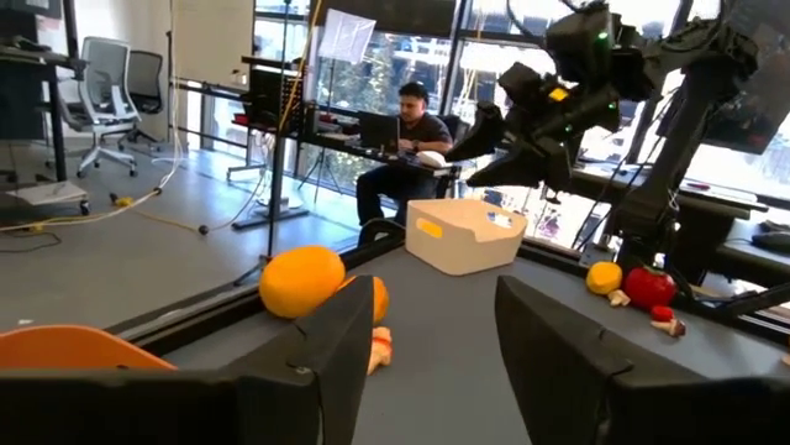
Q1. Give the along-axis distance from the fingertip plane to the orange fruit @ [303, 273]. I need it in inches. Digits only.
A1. 10.8

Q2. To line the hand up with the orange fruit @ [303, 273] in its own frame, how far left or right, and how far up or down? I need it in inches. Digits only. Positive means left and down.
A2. [4.3, 5.1]

